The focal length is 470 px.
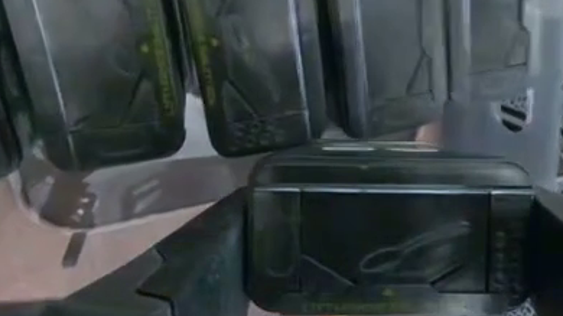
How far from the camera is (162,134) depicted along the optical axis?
0.113 meters

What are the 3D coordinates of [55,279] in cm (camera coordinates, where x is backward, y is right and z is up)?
(-21.5, -9.5, -5.1)

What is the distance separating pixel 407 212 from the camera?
89 millimetres

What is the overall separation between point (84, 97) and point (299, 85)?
0.158 ft

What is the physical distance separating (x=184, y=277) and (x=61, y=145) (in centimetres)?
5.9

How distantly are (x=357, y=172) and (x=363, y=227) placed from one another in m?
0.010

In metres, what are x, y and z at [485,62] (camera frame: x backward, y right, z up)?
(-0.124, 0.057, 0.026)

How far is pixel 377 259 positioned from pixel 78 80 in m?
0.073

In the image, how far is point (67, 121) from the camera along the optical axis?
109 millimetres

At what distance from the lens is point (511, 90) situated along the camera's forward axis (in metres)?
0.130

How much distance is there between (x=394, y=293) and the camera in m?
0.090

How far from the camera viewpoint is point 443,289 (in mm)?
89

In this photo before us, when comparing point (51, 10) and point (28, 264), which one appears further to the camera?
point (28, 264)

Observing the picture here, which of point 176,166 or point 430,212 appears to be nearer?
point 430,212

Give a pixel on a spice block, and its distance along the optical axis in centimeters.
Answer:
(376, 244), 9.0 centimeters

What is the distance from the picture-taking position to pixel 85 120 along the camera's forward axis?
4.31 inches

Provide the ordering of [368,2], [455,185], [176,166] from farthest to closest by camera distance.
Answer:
[176,166]
[368,2]
[455,185]

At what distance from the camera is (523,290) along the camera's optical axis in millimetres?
87
